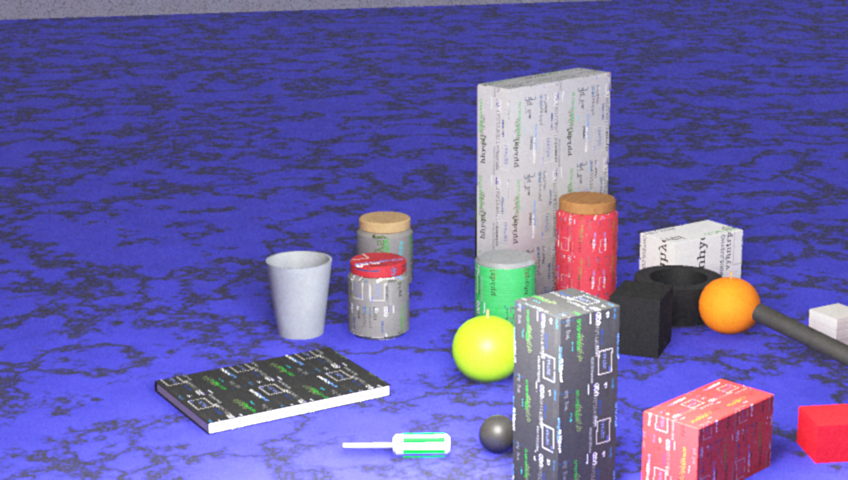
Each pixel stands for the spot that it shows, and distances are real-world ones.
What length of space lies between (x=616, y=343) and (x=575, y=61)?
2.72 metres

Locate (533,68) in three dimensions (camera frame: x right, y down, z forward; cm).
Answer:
(28.0, -43.8, 400.5)

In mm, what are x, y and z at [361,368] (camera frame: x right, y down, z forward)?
(-72, 148, 1801)

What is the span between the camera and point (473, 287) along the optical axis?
2153mm

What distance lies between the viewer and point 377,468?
1558 millimetres

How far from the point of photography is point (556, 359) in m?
1.43

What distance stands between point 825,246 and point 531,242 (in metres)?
0.53

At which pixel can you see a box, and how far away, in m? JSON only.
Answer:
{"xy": [709, 434], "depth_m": 1.468}

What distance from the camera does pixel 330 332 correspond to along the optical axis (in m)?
1.97

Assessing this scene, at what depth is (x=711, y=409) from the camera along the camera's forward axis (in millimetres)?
1499

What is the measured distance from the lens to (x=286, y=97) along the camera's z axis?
11.837 feet

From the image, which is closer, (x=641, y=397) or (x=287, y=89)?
(x=641, y=397)

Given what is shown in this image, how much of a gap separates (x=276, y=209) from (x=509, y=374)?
2.950 feet

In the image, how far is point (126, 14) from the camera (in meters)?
5.10

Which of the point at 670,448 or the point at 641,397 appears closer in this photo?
the point at 670,448

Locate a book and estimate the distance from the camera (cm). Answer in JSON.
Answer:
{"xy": [270, 389], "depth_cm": 173.7}

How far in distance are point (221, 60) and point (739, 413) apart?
286.1 cm

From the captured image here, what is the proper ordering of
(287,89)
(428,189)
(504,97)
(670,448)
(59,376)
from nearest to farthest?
(670,448), (59,376), (504,97), (428,189), (287,89)

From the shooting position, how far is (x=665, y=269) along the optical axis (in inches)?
81.24
